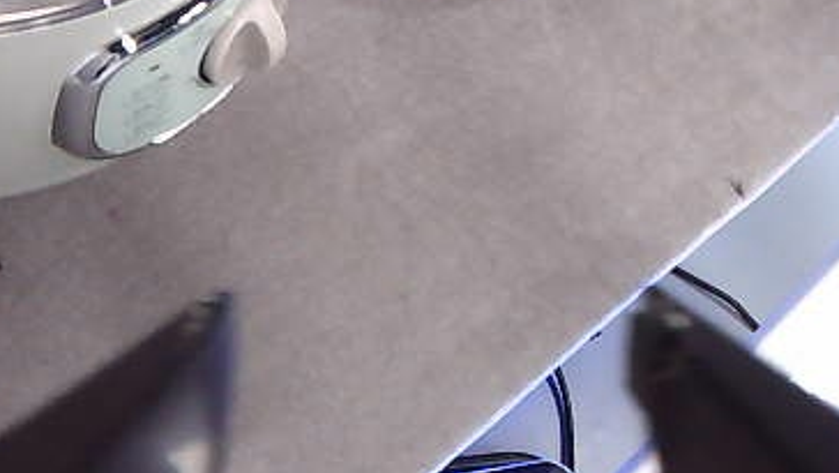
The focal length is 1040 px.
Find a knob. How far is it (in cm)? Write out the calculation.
Position in the image: (250, 42)
Edges: (214, 84), (283, 6)
Apparent span = sqrt((283 - 214)^2 + (84 - 6)^2) = 104 px
Physical span ≈ 3.4 cm
Distance from the camera = focal length * physical span / apparent span = 1040 * 3.4 / 104 = 34.0 cm
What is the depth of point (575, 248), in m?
0.444
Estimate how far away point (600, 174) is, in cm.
46.3
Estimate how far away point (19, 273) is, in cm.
37.0
